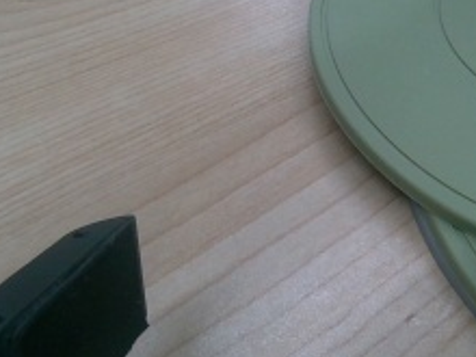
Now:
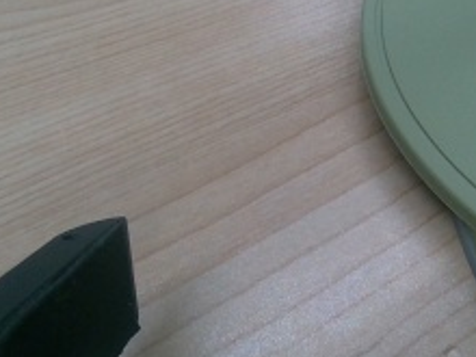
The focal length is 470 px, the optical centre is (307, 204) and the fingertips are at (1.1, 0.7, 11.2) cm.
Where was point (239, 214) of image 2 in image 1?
[213, 210]
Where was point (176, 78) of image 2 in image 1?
[147, 90]
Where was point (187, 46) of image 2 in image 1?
[155, 59]
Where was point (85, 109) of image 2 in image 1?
[62, 122]
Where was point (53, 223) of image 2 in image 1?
[37, 229]
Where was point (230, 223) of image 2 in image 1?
[205, 219]
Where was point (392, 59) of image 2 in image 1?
[344, 61]
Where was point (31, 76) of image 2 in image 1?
[7, 94]
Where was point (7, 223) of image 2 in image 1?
out of view
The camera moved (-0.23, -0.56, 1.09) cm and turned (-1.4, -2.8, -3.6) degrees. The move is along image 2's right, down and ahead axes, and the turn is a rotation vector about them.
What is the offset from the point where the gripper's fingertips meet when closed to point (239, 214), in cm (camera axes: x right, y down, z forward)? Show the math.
In image 1: (213, 210)
Lens distortion: small
Corrected for the turn = (213, 210) rotated by (1.4, 2.8, 3.6) degrees = (237, 193)
Parallax in y = 193 − 214 = -21 px
Pixels from centre = 193 − 204 = -11 px
Depth = (focal length × move down − pixels from centre × move ahead) ÷ parallax = (470 × (-0.56) − (-11) × 1.09) ÷ (-21) = (-263.2 − (-11.99)) ÷ (-21) = -251.21 ÷ (-21) = 12.0 cm
Right of the camera = (x − centre x) × depth ÷ focal length = (239 − 307) × 12.0 ÷ 470 = -1.7 cm
Down from the camera = (y − centre y) × depth ÷ focal length = (214 − 204) × 12.0 ÷ 470 = 0.3 cm
Offset = (right, down, depth) − fingertips = (-1.7, 0.3, 12.0) − (1.1, 0.7, 11.2) = (-2.8, -0.4, 0.8) cm
Between the fingers? maybe
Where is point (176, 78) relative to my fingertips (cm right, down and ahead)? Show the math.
In image 1: (147, 90)
Lens distortion: small
Corrected for the turn = (147, 90) rotated by (1.4, 2.8, 3.6) degrees = (179, 71)
Parallax in y = 71 − 78 = -7 px, too small to triangulate
Depth by eye ≈ 13.9 cm
Right of the camera = (x − centre x) × depth ÷ focal length = (176 − 307) × 13.9 ÷ 470 = -3.9 cm
Down from the camera = (y − centre y) × depth ÷ focal length = (78 − 204) × 13.9 ÷ 470 = -3.7 cm
Offset = (right, down, depth) − fingertips = (-3.9, -3.7, 13.9) − (1.1, 0.7, 11.2) = (-5.0, -4.4, 2.7) cm
Between the fingers? no
